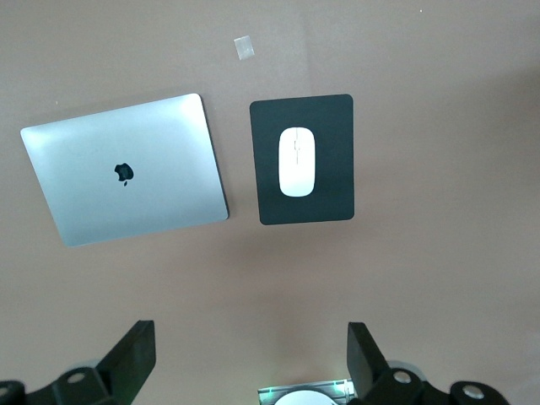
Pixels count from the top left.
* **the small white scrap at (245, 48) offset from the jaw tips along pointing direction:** 0.349 m
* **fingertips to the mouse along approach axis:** 0.375 m
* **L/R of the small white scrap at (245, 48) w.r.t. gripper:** Left
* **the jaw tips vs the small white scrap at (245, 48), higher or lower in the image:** Lower
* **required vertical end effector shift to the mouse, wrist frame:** Up 0.134 m
